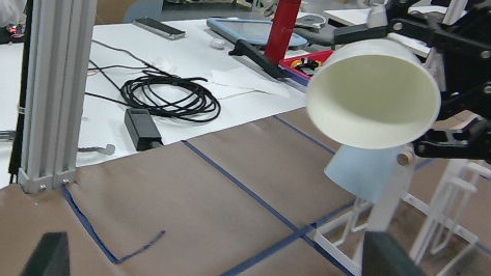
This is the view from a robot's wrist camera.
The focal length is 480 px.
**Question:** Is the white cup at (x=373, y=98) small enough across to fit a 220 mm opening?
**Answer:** Yes

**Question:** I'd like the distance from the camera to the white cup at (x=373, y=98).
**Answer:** The camera is separated from the white cup at (x=373, y=98) by 375 mm.

